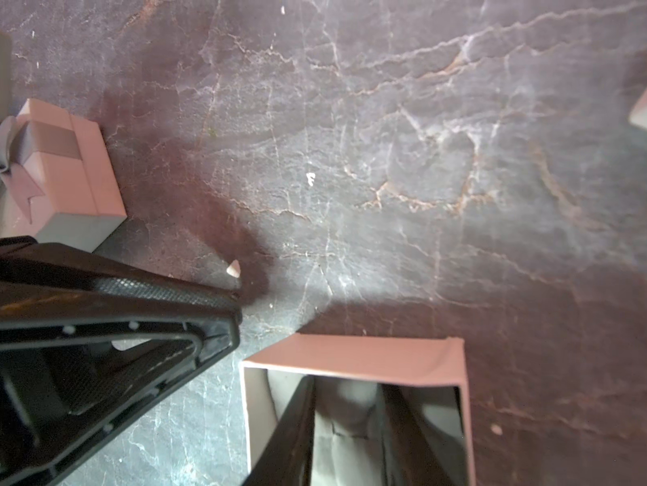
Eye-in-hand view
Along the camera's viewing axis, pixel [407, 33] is 0.105 metres out.
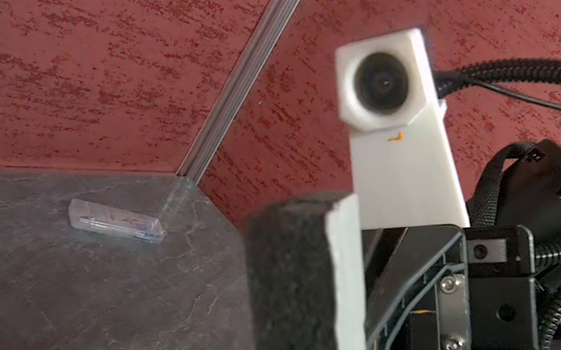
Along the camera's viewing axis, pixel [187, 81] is 0.829 metres out.
